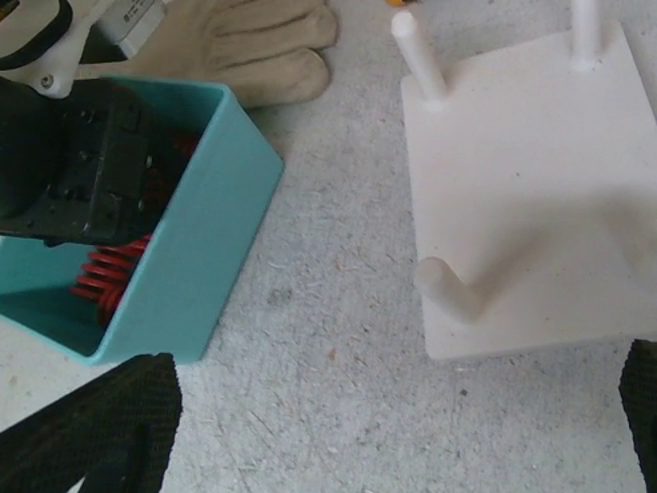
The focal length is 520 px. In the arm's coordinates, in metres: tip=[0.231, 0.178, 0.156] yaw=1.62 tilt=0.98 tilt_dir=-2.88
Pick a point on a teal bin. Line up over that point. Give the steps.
Teal bin: pixel (177, 293)
Going straight down, the gripper lands at: (503, 424)
Offset right in the image ≈ -0.147 m
Offset up in the image ≈ 0.060 m
Image right, in the arm's axes = (cos(yaw), sin(yaw)) = (cos(1.62), sin(1.62)) = (-0.049, 0.999)
Image up, in the arm's axes = (-sin(yaw), cos(yaw)) = (-0.999, -0.049)
Move = offset right × image right + offset up × image up = -0.147 × (-0.049, 0.999) + 0.060 × (-0.999, -0.049) = (-0.053, -0.150) m
Target = tip + move = (0.231, 0.178) + (-0.053, -0.150) = (0.178, 0.028) m
Length of the move = √((-0.053)² + (-0.150)²) = 0.159 m
Lined up before moving (within 0.02 m)? 0.159 ≥ 0.02, so no
